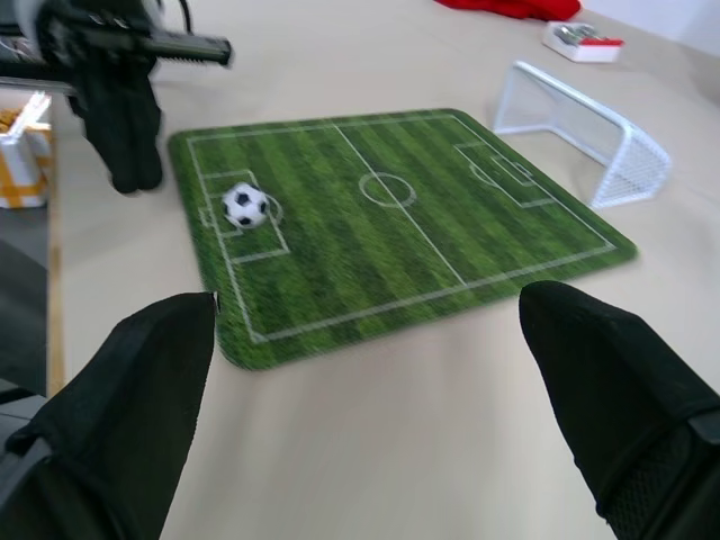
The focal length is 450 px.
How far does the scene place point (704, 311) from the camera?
0.748 ft

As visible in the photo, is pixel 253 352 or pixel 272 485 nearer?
pixel 272 485

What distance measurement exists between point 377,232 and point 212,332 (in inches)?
6.29

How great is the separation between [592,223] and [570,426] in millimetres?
231

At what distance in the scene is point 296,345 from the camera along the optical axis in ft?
0.61

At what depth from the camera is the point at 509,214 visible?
0.901ft

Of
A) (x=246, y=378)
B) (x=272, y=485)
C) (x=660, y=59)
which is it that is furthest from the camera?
(x=660, y=59)

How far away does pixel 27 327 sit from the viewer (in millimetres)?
432

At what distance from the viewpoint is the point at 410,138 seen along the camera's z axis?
0.34 metres

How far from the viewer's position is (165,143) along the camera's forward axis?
0.966ft

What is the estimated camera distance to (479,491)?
150 mm

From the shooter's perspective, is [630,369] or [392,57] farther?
[392,57]

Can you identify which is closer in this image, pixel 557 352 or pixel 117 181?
pixel 557 352

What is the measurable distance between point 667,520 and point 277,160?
27.2 cm

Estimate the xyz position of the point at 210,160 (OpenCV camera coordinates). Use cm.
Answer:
(-9.1, -6.8, 28.4)

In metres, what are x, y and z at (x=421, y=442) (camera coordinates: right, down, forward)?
(0.025, 0.064, 0.161)

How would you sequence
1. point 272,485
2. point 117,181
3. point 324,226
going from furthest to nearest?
point 324,226 → point 117,181 → point 272,485

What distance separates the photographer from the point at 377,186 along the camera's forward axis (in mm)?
283

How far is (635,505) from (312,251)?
7.15 inches

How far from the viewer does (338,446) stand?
158mm

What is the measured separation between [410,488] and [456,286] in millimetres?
103

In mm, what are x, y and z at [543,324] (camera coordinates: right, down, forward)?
(39, 12, 90)

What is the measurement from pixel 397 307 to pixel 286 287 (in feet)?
0.17
